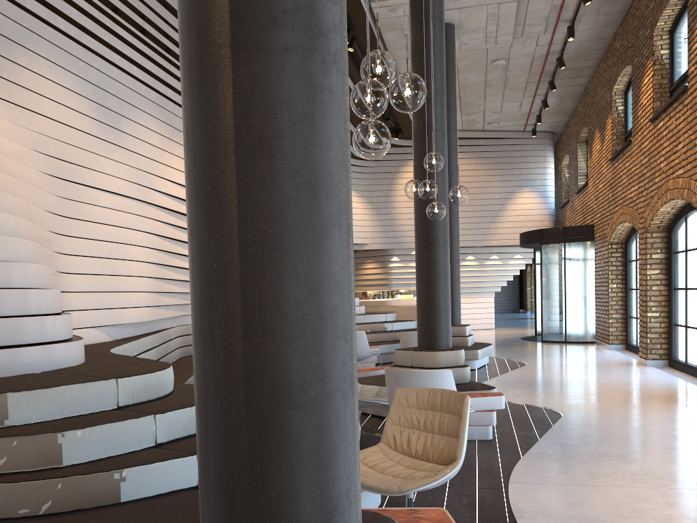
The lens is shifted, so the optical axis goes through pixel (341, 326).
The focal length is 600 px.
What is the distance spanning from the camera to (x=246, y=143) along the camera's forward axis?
119cm

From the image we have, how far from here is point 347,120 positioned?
1.32 meters

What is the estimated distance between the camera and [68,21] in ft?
19.7

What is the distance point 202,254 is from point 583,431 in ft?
16.7

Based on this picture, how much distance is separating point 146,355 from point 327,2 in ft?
20.8

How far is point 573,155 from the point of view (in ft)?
54.4

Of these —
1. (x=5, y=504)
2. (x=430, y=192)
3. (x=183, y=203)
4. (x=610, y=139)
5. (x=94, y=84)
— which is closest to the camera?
(x=5, y=504)

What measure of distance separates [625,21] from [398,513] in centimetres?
1131

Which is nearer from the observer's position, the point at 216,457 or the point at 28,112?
the point at 216,457

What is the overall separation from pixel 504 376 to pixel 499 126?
11.1m

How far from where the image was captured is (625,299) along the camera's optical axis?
12.4 meters

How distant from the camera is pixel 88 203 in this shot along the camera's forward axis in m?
6.19

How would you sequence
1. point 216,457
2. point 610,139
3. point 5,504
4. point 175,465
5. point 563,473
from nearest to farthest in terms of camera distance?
point 216,457
point 5,504
point 175,465
point 563,473
point 610,139

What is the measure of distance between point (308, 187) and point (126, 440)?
229cm

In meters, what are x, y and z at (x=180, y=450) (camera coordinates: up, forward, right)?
(-0.65, 3.14, -0.84)

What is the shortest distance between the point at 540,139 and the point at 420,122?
13656 millimetres

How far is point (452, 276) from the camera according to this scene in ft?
35.1

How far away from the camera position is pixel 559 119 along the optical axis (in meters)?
17.2

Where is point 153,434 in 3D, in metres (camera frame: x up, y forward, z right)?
(-0.58, 3.19, -1.00)

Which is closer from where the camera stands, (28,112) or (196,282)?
(196,282)

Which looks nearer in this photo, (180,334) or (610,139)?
(180,334)

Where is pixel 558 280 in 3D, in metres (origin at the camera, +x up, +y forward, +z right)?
(1.11, 14.36, 5.19)

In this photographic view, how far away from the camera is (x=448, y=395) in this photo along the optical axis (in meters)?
3.47
